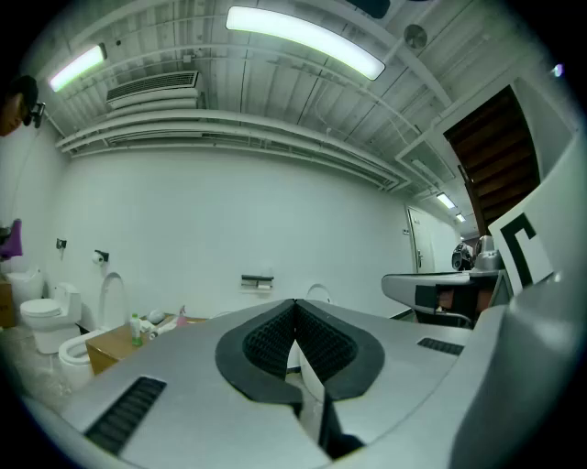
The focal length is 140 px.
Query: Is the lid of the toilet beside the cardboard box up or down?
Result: Up
Query: So how far is the holder near (258, 281) from the spot at (400, 266)? (in feet) A rough figure will do.
Result: 8 feet.
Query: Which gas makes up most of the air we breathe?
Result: Nitrogen
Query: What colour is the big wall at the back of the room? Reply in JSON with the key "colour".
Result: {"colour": "white"}
Query: The spot at (172, 243) is how far from the camera? (in feet) A rough figure will do.
Result: 4 feet.
Query: Checking: how far is the holder near (258, 281) from my camera right now? (in feet) A rough figure will do.
Result: 4 feet.
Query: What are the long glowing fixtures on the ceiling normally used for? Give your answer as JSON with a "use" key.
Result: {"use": "lighting the room"}
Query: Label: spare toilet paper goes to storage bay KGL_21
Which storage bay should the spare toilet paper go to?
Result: KGL_21
